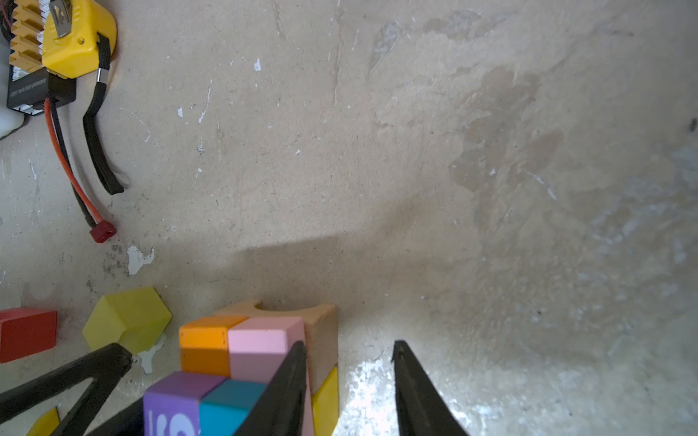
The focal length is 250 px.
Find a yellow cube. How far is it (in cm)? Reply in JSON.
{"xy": [129, 318], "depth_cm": 15.4}
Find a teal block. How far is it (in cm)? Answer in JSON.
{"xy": [226, 406], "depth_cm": 8.6}
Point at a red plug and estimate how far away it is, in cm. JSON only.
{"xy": [103, 232], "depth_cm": 19.1}
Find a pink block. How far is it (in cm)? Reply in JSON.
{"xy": [263, 339], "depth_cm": 9.9}
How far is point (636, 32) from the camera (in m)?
0.10
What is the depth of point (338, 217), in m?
0.14
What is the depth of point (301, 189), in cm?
15.0
